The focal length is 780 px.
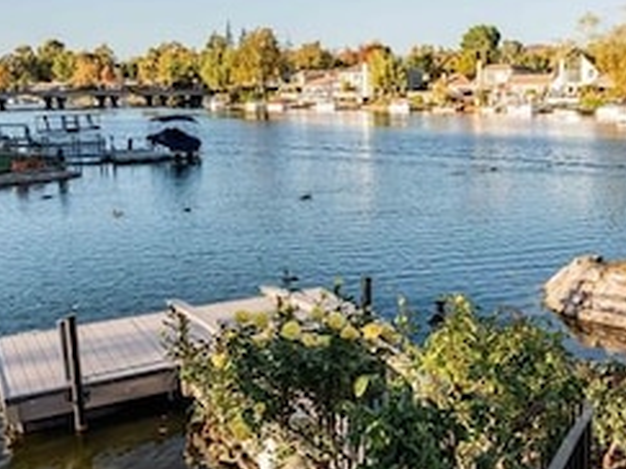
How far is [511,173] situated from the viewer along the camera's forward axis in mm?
40657

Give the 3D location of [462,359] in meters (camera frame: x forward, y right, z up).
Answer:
(4.51, 0.89, -0.74)

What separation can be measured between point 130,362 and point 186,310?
61.2 inches

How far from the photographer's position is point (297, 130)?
77554 millimetres

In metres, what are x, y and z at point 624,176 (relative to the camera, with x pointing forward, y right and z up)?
(38.08, 16.13, 3.02)

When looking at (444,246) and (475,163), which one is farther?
(475,163)

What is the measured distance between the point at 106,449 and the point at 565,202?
2420 cm

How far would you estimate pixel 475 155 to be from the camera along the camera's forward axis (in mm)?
49643

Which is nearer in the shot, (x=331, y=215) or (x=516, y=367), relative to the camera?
(x=516, y=367)

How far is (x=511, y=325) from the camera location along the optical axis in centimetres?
602

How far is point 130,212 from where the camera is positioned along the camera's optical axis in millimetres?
32695

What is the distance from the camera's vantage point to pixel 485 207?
31.0 metres

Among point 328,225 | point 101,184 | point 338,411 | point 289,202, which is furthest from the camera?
point 101,184

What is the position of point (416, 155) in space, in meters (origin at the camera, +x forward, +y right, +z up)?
(50.80, 6.95, 5.15)

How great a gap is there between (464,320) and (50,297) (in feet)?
55.1

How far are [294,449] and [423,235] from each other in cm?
2229

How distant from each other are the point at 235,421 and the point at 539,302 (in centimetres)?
1470

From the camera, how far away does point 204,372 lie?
4935mm

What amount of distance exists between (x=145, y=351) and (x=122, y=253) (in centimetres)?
1133

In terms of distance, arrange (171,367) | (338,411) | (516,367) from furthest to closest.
(171,367)
(516,367)
(338,411)

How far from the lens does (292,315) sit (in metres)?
4.51

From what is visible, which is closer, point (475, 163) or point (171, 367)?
point (171, 367)

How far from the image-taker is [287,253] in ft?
80.1
